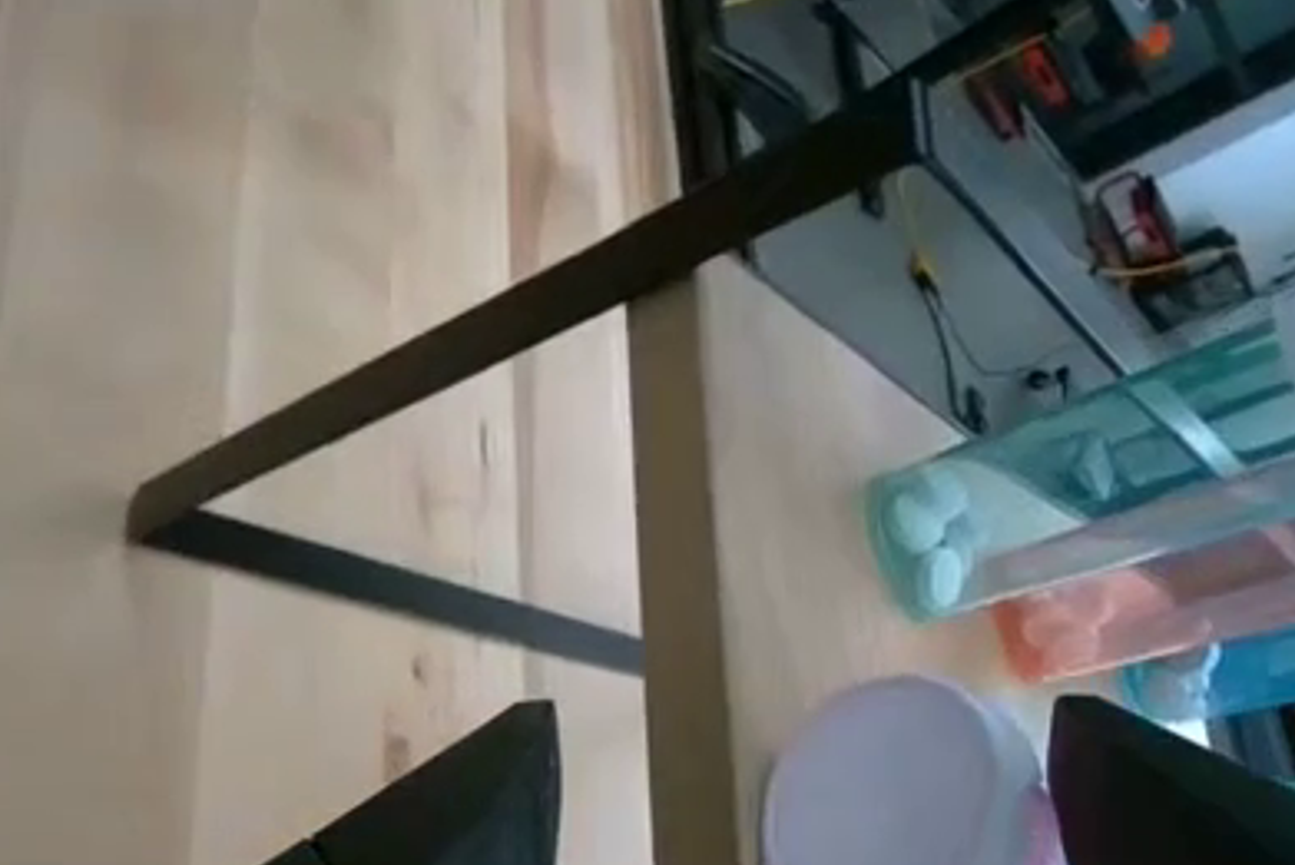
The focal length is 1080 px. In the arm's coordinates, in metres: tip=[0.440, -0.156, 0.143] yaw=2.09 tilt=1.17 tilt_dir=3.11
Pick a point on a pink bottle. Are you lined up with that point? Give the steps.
Pink bottle: pixel (915, 836)
Going straight down, the gripper lands at: (825, 741)
Offset right in the image ~ 0.002 m
Offset up in the image ~ -0.010 m
Image right, in the arm's axes = (cos(yaw), sin(yaw)) = (cos(2.09), sin(2.09)) = (-0.496, 0.868)
Image up, in the arm's axes = (-sin(yaw), cos(yaw)) = (-0.868, -0.496)
Move = offset right * image right + offset up * image up = 0.002 * (-0.496, 0.868) + (-0.010) * (-0.868, -0.496) = (0.008, 0.007) m
Target = tip + move = (0.440, -0.156) + (0.008, 0.007) = (0.448, -0.149) m
Length of the move = sqrt(0.008**2 + 0.007**2) = 0.011 m
Lined up (within 0.02 m)? 0.011 < 0.02, so yes
